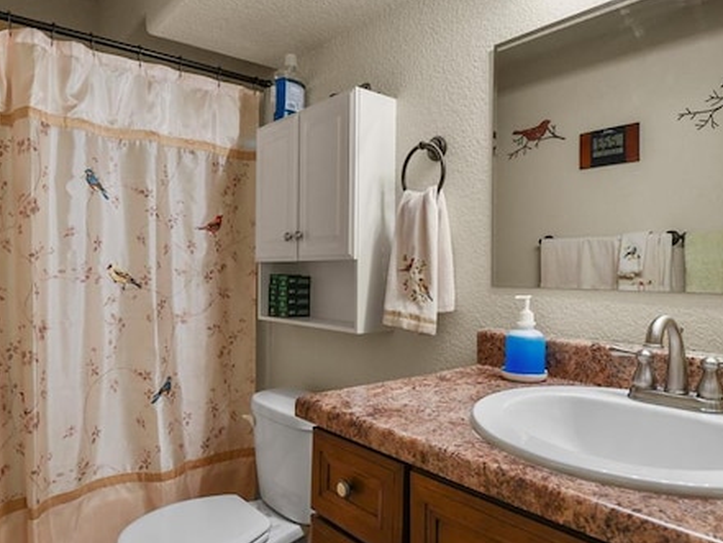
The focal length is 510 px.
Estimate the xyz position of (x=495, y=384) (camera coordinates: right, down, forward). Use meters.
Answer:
(0.28, 0.24, 1.07)

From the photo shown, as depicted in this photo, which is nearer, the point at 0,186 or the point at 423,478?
the point at 423,478

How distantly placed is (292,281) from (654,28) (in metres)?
1.25

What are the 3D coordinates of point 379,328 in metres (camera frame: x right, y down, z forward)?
(0.05, 0.17, 1.53)

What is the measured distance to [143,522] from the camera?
145 cm

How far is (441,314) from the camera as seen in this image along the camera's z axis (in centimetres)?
142

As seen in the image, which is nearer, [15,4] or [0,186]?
[0,186]

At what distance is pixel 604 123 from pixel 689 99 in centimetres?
16

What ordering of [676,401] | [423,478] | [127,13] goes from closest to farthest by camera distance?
[423,478] < [676,401] < [127,13]

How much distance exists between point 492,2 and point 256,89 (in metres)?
1.13

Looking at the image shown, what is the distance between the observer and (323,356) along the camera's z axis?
1.84 m

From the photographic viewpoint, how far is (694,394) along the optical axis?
861mm

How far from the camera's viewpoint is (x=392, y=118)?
157 centimetres

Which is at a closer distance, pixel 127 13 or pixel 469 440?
pixel 469 440

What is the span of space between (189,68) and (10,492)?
5.28 ft

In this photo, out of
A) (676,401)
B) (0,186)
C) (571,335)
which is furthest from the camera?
(0,186)

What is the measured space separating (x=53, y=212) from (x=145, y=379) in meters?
0.63

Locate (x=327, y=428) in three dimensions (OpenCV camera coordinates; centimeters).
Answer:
(-6, 27, 88)

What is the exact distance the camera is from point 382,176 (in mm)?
1534

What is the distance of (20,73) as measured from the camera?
5.18 ft

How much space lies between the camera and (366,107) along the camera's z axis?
149 cm

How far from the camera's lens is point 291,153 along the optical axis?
5.60 ft

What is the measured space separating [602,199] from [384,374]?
32.1 inches
